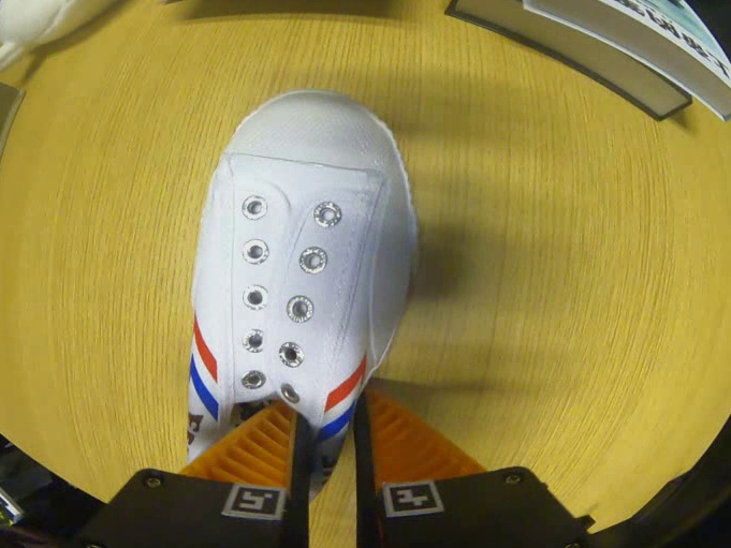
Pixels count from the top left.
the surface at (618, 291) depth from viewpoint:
17.7 centimeters
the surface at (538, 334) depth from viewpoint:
17.6 centimeters
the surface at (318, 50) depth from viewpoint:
17.6 centimeters
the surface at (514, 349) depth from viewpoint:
17.6 centimeters
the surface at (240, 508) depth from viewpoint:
6.2 centimeters
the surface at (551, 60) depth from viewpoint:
17.4 centimeters
